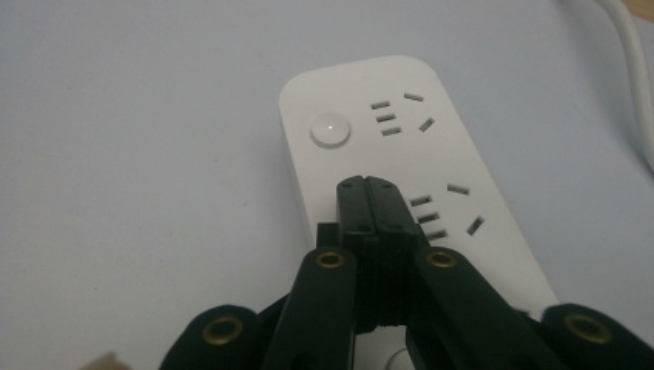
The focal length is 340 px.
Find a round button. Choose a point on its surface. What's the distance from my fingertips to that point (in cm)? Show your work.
Where the fingertips would meet: at (353, 204), depth ≈ 11.2 cm
Round button: at (330, 130), depth ≈ 13.2 cm
Ahead = object depth − fingertip depth = 13.2 − 11.2 = 2.0 cm
Right of the fingertips ≈ -0.7 cm
Down from the fingertips ≈ -2.8 cm
Distance = √(ahead² + right² + down²) = √(2.0² + (-0.7)² + (-2.8)²) = 3.5 cm
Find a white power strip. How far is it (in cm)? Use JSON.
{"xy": [401, 145], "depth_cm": 13.3}
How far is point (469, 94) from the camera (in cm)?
18.2
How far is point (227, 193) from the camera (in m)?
0.15
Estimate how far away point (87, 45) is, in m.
0.19
